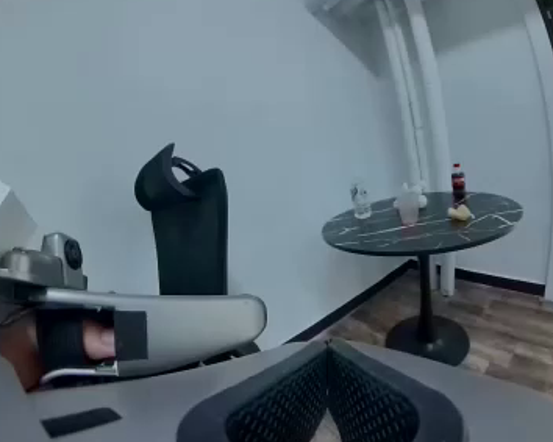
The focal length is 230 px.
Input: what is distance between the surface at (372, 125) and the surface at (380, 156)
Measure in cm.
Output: Roughly 22 cm.
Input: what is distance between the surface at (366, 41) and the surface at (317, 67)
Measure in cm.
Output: Roughly 58 cm.
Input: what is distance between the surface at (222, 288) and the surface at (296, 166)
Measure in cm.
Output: Roughly 81 cm.
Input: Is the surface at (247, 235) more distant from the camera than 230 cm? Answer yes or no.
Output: no
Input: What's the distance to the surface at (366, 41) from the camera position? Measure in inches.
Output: Approximately 55 in.
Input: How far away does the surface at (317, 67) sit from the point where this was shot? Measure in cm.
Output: I'd estimate 125 cm.
